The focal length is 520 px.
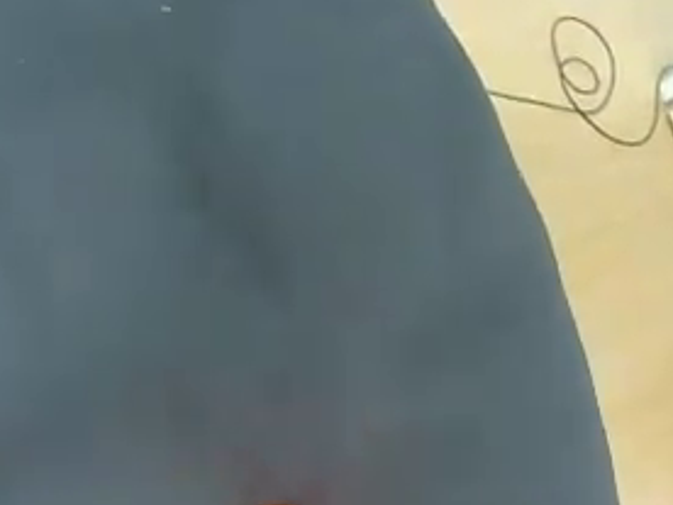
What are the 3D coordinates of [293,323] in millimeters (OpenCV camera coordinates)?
(-15, 25, 180)

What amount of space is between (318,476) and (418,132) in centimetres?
13.7

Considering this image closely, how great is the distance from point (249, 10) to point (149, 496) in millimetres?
202

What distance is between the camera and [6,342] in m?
0.168

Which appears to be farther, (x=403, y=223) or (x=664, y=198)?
(x=664, y=198)

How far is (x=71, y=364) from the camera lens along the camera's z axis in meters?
0.169

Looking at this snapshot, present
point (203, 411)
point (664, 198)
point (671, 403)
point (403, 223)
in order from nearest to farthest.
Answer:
point (203, 411) → point (403, 223) → point (671, 403) → point (664, 198)

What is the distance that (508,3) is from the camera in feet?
3.680

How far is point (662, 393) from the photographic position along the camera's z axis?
962mm

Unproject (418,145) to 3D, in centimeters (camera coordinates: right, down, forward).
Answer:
(3.2, -4.3, 20.1)

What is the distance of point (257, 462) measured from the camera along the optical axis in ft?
0.550

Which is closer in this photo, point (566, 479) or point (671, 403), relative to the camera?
point (566, 479)

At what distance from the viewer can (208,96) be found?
0.198m

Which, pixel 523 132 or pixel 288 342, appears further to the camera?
pixel 523 132

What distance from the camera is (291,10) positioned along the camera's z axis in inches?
8.32

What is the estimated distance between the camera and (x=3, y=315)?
0.170 m

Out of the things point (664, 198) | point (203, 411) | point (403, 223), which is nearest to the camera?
point (203, 411)

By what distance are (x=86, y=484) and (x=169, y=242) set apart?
0.311 ft

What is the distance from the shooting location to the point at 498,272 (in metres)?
0.191

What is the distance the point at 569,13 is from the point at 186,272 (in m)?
1.335

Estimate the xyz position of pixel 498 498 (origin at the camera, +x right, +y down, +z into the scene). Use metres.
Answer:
(0.062, 0.091, 0.171)

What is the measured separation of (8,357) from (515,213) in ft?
0.676

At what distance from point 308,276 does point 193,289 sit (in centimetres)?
4.1
